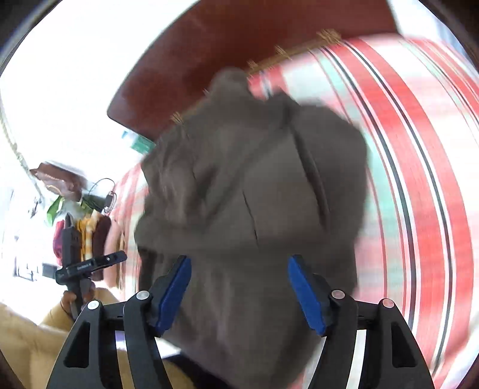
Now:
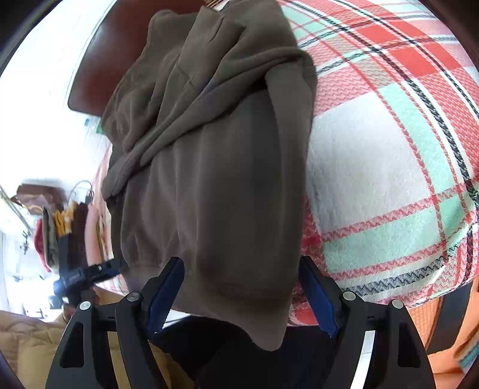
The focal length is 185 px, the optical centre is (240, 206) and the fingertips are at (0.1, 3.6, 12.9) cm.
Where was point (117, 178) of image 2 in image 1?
[155, 242]
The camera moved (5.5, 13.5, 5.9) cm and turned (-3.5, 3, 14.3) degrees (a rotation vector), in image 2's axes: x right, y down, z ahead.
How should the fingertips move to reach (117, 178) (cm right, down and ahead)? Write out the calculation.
Same point in image 1: (155, 242)
Lens distortion: too large to triangulate
Depth by eye: about 26.3 cm
Right of the camera: about -21.1 cm
Down from the camera: about -4.9 cm
Offset = (right, down, depth) - fingertips = (-21.1, -4.9, 26.3) - (0.1, 3.6, 12.9) = (-21.2, -8.5, 13.4) cm
Would closing now pinch that exact spot? no
